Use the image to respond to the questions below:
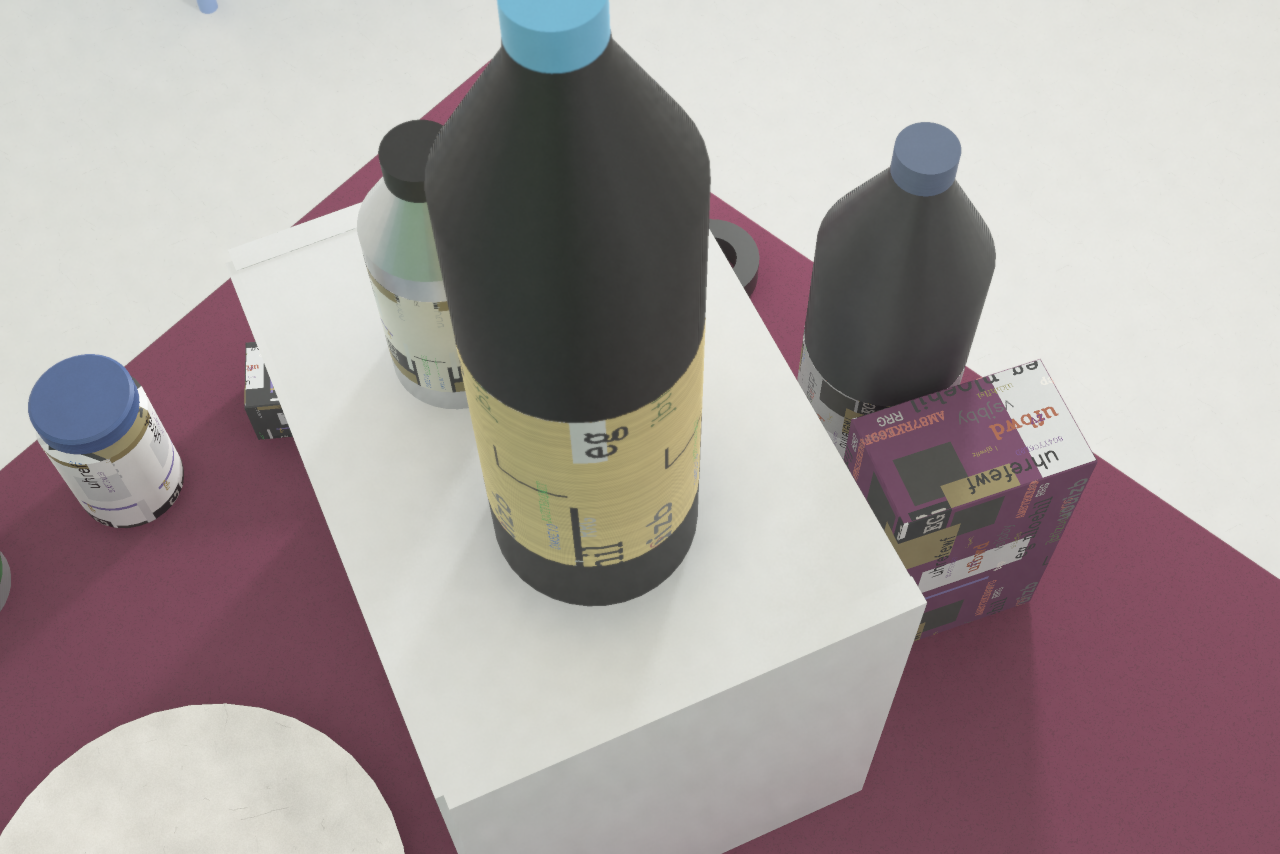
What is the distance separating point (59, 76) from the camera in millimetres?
2396

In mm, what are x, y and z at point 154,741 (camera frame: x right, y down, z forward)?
(-269, 174, 912)

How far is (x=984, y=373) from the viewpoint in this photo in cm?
212.8

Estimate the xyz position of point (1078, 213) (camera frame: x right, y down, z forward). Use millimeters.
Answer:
(600, -292, 2251)

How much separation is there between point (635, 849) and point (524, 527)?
24.7cm

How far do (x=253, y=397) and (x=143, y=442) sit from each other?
80 mm

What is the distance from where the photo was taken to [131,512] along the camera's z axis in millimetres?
975

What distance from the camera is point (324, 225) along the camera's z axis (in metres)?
0.784

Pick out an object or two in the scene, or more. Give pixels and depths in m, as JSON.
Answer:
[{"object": "jar", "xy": [106, 440], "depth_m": 0.911}]

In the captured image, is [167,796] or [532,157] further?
[167,796]

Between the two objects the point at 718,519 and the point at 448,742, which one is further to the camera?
the point at 718,519

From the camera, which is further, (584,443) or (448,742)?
(448,742)

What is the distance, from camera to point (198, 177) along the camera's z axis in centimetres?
230.2

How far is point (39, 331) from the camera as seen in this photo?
2.179 metres

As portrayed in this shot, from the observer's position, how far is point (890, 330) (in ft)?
2.597

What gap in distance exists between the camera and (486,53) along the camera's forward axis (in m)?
2.407

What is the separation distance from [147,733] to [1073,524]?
551 mm

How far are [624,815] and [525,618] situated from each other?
12.8 cm
